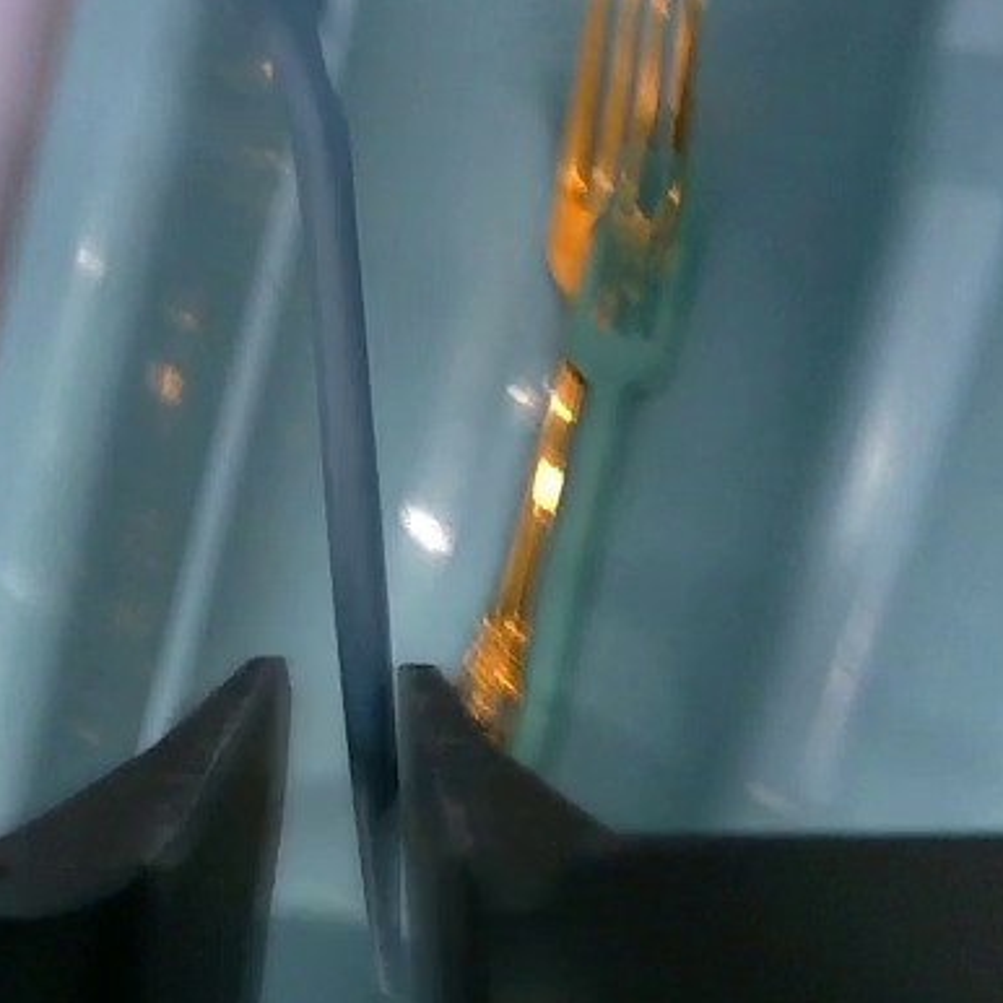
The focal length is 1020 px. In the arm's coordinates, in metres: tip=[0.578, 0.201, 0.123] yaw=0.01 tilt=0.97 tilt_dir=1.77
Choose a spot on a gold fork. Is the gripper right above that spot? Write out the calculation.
Gold fork: at (549, 482)
Spot straight below the gripper: (428, 669)
Offset right in the picture ~ 0.024 m
Offset up in the picture ~ 0.037 m
Picture right, in the arm's axes = (cos(yaw), sin(yaw)) = (cos(0.01), sin(0.01)) = (1.000, 0.010)
Picture up, in the arm's axes = (-sin(yaw), cos(yaw)) = (-0.010, 1.000)
Move = offset right * picture right + offset up * picture up = 0.024 * (1.000, 0.010) + 0.037 * (-0.010, 1.000) = (0.024, 0.037) m
Target = tip + move = (0.578, 0.201) + (0.024, 0.037) = (0.602, 0.238) m
Length of the move = sqrt(0.024**2 + 0.037**2) = 0.044 m
Lined up (within 0.02 m)? 0.044 >= 0.02, so no
